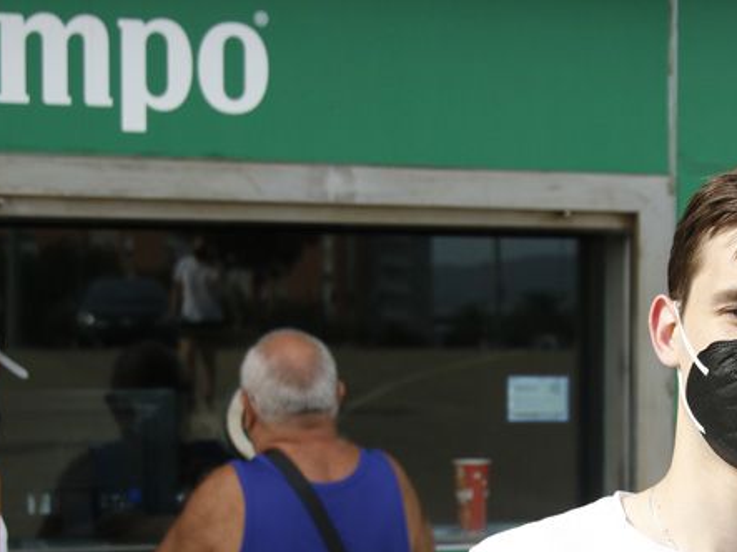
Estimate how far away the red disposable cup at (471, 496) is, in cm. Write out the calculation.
Opposite edges: (472, 457), (472, 535)
Actual size ≈ 22.3 cm
Apparent size = 535 - 457 = 78 px
Focal length ≈ 1700 px
Distance from the camera = focal length × actual size / apparent size = 1700 × 22.3 / 78 = 486.0 cm
